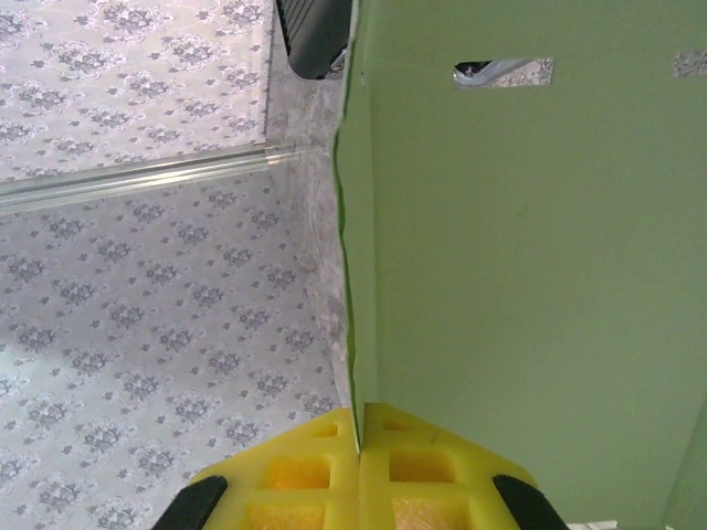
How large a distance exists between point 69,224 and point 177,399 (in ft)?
1.147

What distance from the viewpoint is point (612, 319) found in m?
0.156

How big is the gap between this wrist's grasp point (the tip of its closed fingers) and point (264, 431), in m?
0.661

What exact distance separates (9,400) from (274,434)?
393 mm

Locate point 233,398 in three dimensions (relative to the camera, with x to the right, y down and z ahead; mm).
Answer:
(-197, 216, 700)

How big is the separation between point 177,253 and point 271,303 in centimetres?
18.5

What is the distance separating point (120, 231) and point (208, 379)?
29.8 centimetres

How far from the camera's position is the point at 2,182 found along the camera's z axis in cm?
68.4

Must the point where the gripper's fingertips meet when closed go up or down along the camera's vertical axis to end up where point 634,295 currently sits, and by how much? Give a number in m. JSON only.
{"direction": "up", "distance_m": 0.025}

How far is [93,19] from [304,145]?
269mm

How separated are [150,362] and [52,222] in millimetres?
294

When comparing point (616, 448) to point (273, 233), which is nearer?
point (616, 448)

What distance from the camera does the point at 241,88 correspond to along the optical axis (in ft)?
2.157

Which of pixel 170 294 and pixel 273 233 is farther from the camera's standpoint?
pixel 273 233

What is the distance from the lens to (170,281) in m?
0.734

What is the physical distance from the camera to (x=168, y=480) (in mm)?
643

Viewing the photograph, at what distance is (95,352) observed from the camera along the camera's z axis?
67.5 centimetres

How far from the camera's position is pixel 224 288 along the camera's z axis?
2.461ft

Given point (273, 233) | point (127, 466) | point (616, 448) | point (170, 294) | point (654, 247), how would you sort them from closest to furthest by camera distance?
1. point (654, 247)
2. point (616, 448)
3. point (127, 466)
4. point (170, 294)
5. point (273, 233)

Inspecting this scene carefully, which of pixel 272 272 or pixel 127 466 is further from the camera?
pixel 272 272

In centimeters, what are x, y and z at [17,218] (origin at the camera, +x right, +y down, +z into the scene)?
(-56.1, -7.9, 70.8)

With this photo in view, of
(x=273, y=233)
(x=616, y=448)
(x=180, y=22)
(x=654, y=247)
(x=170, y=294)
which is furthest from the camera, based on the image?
(x=273, y=233)

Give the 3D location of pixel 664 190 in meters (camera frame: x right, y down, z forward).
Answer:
(0.103, -0.025, 0.142)

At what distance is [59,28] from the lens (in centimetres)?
47.5

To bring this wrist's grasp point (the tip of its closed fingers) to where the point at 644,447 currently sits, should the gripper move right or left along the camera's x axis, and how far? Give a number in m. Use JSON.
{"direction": "right", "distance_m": 0.115}

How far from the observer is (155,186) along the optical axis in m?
0.775

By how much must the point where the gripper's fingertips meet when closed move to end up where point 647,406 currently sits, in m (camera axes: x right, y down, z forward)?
(0.113, 0.020, 0.072)
